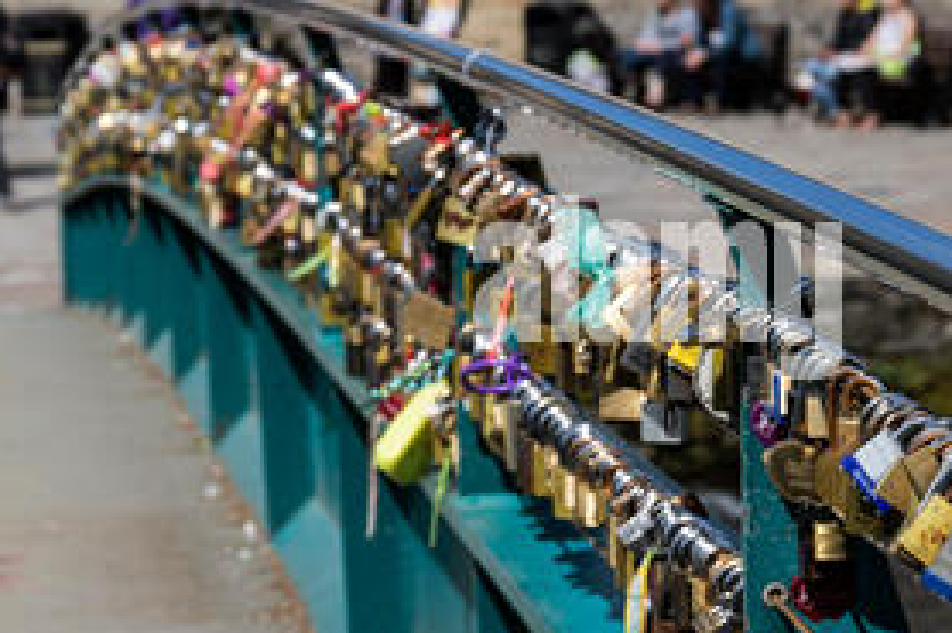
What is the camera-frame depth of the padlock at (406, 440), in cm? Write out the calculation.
Edge pixels: (449, 389), (380, 473)
Real span across the view ≈ 18.5 cm
Apparent span = √((449 - 380)² + (473 - 389)²) = 109 px
Focal length ≈ 2890 px
Distance = focal length · real span / apparent span = 2890 · 18.5 / 109 = 490.5 cm
